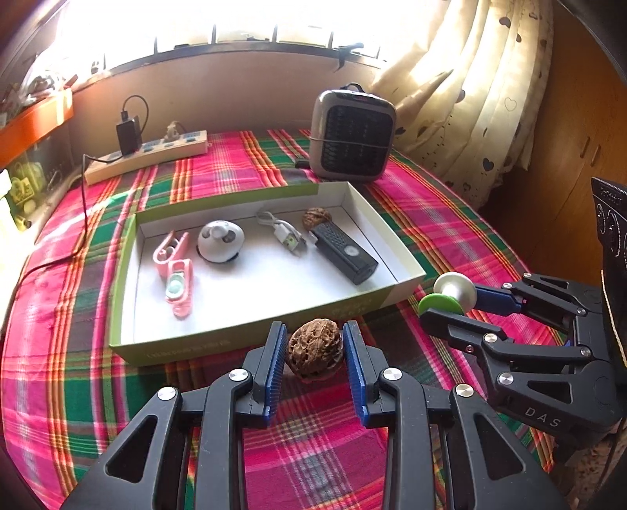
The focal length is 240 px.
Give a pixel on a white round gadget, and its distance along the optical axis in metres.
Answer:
(221, 240), 0.200 metres

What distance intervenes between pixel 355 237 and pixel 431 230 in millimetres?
121

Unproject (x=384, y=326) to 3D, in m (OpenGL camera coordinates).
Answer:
(0.058, -0.049, -0.189)

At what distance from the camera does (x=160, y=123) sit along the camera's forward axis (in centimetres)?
40.2

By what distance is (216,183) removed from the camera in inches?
11.65

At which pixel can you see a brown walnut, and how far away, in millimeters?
(315, 348), 98 millimeters

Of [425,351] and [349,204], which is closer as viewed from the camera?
[425,351]

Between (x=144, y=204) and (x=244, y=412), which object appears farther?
(x=144, y=204)

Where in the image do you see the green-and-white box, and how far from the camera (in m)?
(219, 343), 0.142 m

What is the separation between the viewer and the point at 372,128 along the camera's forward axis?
10.97 inches

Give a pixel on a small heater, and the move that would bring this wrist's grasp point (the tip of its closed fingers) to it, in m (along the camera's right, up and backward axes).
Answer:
[352, 141], offset (0.052, 0.203, -0.159)

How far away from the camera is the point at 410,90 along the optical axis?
17.75 inches

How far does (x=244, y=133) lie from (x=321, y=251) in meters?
0.388

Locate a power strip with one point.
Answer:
(146, 155)

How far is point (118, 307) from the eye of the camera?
13.0 cm

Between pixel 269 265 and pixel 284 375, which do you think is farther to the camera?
pixel 269 265

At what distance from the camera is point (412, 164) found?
46.3cm

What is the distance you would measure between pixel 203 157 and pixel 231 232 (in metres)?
0.242

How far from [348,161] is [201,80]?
40.4 centimetres

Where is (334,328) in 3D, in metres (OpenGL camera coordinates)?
(0.010, -0.028, -0.109)

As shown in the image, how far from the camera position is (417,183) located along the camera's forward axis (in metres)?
0.394

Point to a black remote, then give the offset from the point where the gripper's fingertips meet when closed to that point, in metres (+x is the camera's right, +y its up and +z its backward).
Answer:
(343, 252), offset (0.026, 0.047, -0.074)

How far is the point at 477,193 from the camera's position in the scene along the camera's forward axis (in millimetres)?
746
